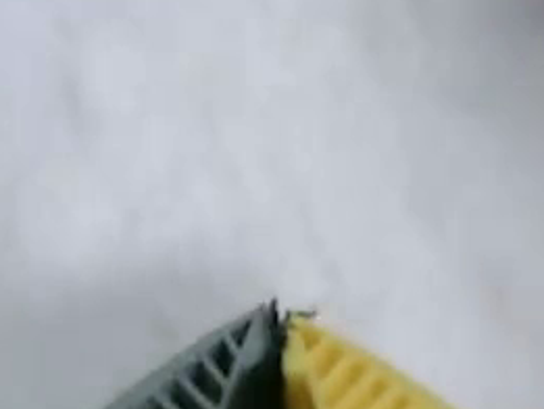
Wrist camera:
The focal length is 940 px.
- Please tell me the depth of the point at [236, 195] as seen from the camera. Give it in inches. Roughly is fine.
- about 6 inches
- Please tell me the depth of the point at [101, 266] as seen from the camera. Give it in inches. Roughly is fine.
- about 6 inches
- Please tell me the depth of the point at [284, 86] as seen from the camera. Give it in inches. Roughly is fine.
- about 6 inches
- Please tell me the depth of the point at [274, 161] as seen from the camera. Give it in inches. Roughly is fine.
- about 6 inches
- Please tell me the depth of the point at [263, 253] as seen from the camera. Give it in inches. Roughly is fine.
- about 6 inches
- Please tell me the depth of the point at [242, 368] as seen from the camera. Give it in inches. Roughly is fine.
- about 5 inches
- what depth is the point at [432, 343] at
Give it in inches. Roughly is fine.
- about 5 inches
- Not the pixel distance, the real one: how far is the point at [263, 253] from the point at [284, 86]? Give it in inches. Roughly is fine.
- about 1 inch
